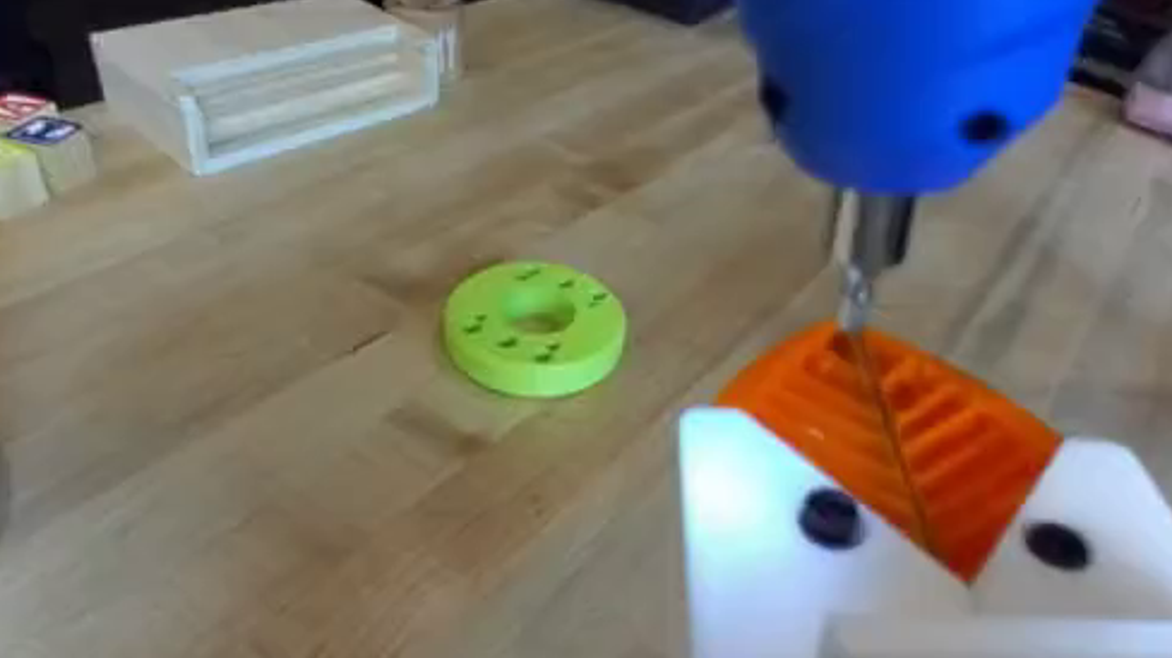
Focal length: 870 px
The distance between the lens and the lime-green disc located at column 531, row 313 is 0.45m.
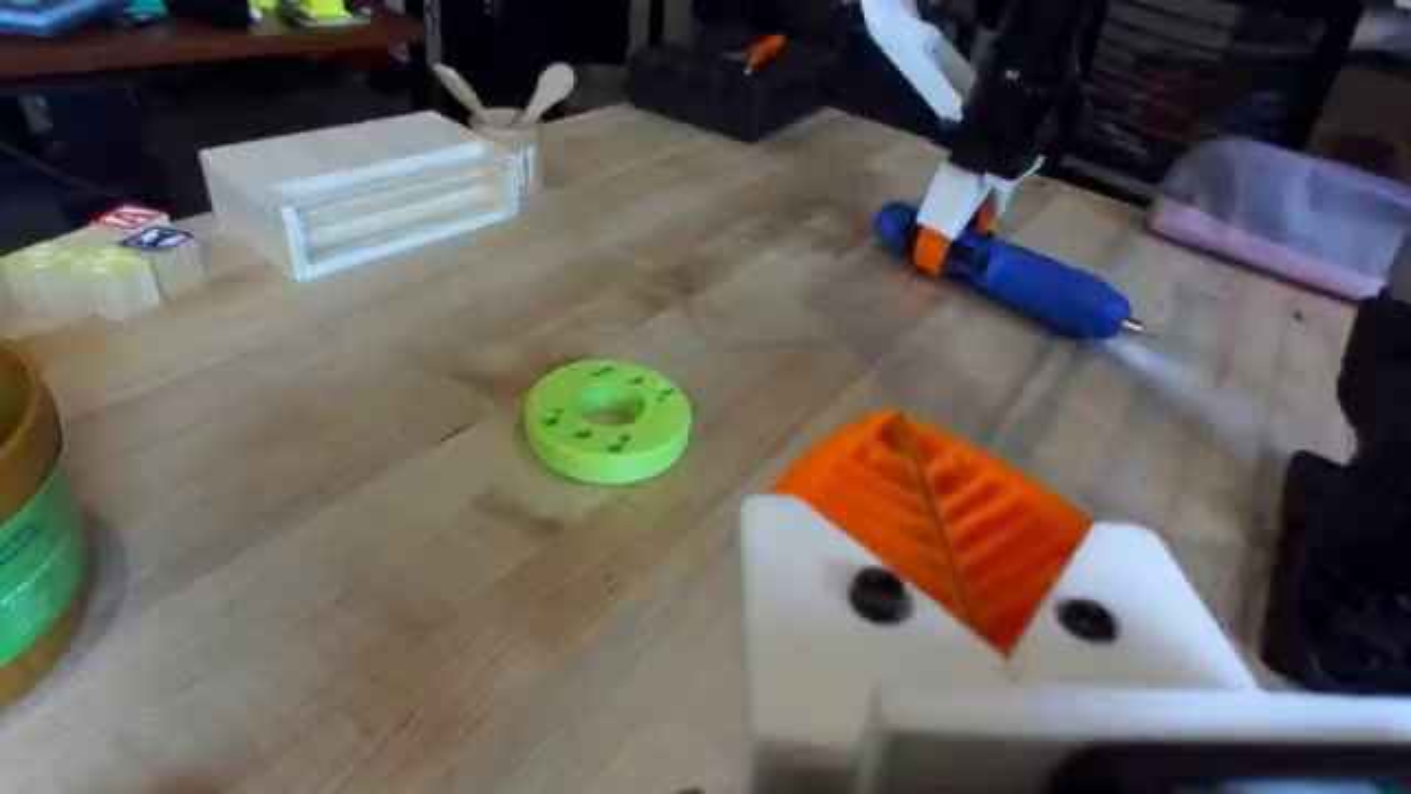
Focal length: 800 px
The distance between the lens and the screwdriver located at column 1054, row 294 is 0.60m.
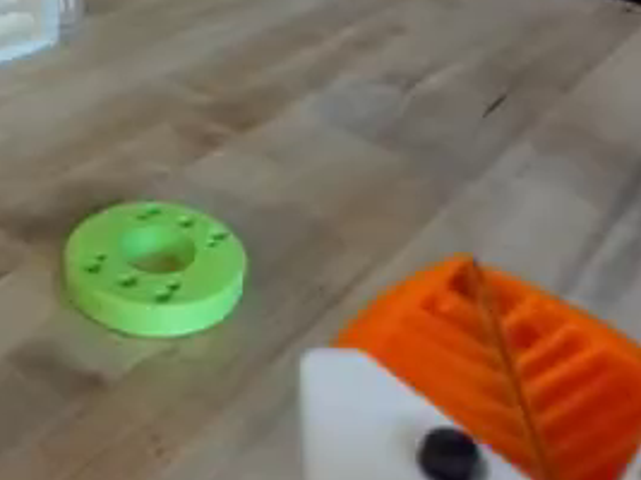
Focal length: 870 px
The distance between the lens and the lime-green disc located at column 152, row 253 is 0.45m.
